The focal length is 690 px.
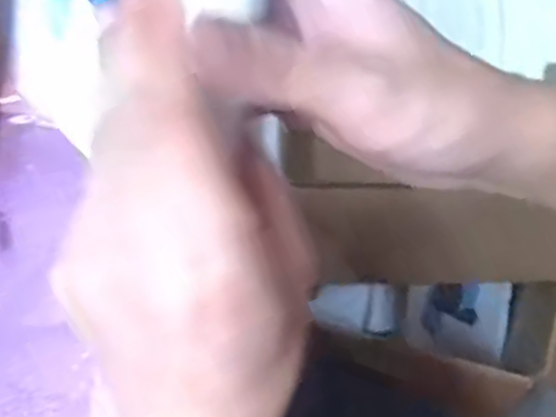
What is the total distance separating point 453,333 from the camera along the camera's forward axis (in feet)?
3.16

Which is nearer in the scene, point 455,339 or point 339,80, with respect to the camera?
point 339,80

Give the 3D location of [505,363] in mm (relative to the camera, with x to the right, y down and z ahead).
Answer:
(320, 219, 961)

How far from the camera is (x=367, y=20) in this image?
218 mm

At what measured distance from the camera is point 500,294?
965 mm

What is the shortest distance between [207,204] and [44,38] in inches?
7.07

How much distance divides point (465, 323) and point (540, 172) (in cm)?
75.3

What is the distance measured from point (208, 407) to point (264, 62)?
0.11 m

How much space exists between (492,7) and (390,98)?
23.46 inches

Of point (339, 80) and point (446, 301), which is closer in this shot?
point (339, 80)

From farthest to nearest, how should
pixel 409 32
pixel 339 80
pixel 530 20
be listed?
pixel 530 20, pixel 409 32, pixel 339 80

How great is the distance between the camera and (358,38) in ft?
0.70

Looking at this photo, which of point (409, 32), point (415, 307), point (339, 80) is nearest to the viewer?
point (339, 80)

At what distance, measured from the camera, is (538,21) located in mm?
723

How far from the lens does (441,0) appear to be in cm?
74.1

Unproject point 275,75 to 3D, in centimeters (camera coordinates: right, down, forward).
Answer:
(-0.1, -3.8, 19.7)

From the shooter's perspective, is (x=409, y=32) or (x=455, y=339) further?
(x=455, y=339)

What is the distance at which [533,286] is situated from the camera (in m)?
0.95

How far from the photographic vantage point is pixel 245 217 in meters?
0.21

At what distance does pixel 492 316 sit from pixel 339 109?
0.83 metres

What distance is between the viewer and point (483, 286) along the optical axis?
967 millimetres

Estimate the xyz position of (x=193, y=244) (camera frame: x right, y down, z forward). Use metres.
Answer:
(-0.024, 0.010, 0.200)
